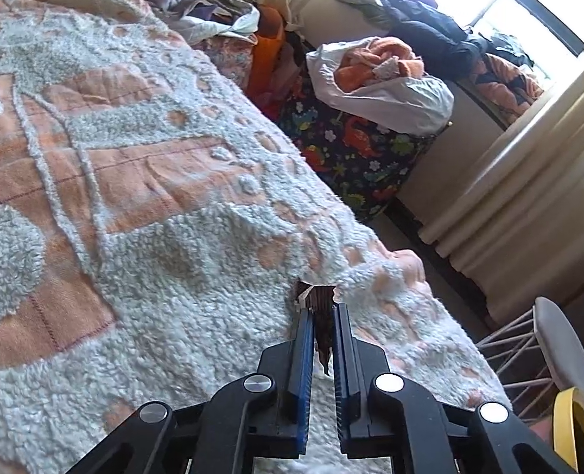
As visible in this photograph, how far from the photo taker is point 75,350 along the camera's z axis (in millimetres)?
102

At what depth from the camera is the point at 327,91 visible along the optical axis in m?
0.884

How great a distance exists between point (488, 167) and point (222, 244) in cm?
113.7

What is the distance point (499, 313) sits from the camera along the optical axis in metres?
1.159

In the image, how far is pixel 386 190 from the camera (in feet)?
3.588

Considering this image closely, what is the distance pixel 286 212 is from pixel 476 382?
0.203 metres

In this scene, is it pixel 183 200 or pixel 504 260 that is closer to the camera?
pixel 183 200

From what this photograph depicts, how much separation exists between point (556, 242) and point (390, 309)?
3.906ft

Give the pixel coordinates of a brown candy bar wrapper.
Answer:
(318, 298)

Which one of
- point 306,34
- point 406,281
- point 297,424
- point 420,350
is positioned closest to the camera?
point 297,424

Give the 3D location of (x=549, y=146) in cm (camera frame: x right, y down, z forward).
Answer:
(87.5, -31.8, 86.7)

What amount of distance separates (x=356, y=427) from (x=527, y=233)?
1340 millimetres

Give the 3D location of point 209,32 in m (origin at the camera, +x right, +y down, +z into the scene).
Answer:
(-0.280, -0.659, 0.918)

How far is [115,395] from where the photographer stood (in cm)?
10.2

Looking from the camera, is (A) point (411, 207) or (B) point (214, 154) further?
(A) point (411, 207)

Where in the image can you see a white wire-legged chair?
(564, 346)

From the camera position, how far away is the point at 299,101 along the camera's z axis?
3.402 ft

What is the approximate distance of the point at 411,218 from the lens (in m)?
1.356

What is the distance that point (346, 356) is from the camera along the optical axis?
8.9cm
